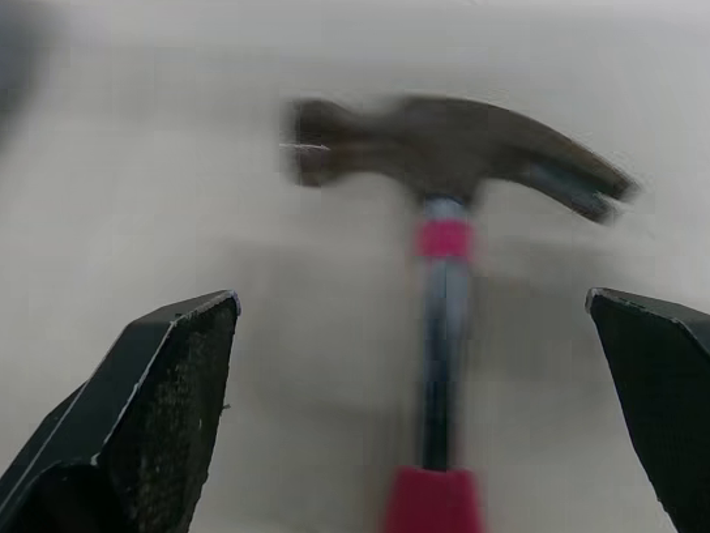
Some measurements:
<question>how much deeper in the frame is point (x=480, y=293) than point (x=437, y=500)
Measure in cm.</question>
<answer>2.7 centimeters.</answer>
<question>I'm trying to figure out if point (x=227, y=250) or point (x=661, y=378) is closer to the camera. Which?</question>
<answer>Point (x=661, y=378).</answer>
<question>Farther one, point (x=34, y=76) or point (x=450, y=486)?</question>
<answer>Point (x=34, y=76).</answer>
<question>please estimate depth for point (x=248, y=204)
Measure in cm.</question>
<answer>12.7 centimeters.</answer>
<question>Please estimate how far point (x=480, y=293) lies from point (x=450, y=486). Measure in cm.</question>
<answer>4.2 centimeters.</answer>
